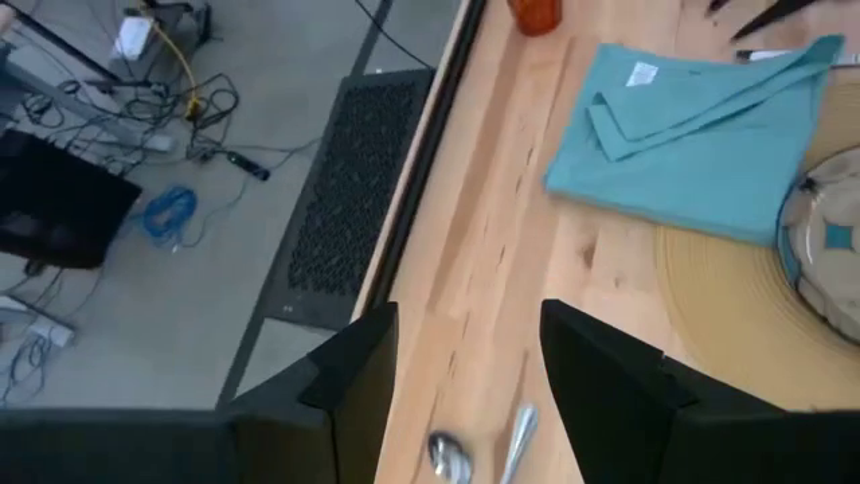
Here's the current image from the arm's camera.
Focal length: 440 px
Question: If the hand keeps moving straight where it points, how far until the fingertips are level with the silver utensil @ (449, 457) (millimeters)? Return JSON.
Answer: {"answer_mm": 239}

